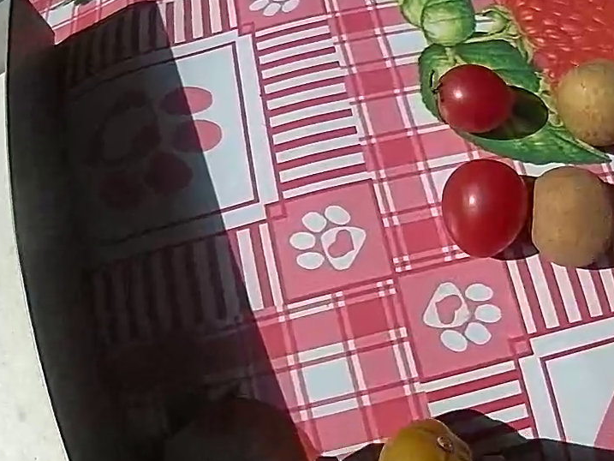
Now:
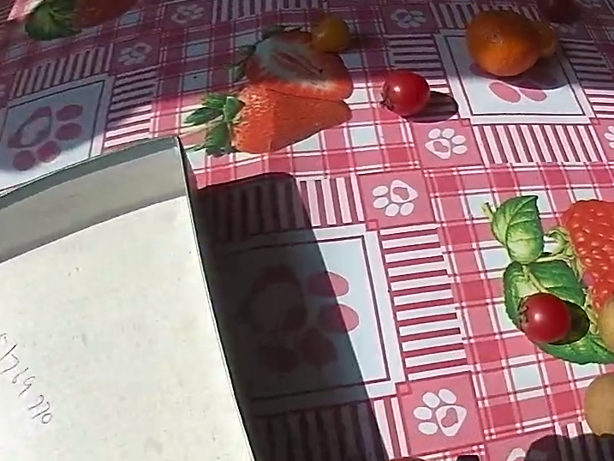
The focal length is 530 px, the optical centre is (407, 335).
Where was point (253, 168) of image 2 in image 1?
[118, 3]
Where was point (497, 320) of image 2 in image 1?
[410, 113]
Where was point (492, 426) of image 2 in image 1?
[406, 252]
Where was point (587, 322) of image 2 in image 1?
[545, 111]
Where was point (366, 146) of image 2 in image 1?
out of view
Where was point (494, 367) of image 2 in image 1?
[406, 171]
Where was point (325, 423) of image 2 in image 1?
[174, 268]
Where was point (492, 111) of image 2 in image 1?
out of view
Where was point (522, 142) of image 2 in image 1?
out of view
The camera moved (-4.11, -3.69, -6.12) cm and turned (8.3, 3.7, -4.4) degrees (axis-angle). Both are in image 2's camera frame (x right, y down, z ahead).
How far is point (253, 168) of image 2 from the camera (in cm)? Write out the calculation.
In image 1: (118, 3)
Lens distortion: too large to triangulate
Depth by eye ≈ 21.8 cm
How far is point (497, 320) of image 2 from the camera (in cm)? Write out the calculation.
In image 1: (410, 113)
Lens distortion: too large to triangulate
Depth by eye ≈ 21.2 cm
